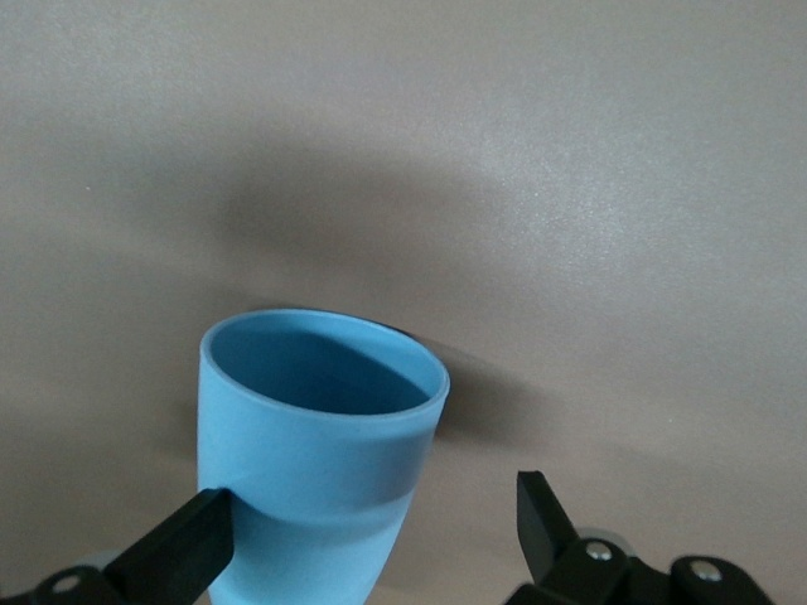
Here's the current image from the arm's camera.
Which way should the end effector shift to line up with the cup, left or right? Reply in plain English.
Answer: Horizontally, the cup is offset from the gripper to the left.
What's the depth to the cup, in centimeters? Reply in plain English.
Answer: From the lens, the cup is about 13 centimetres away.
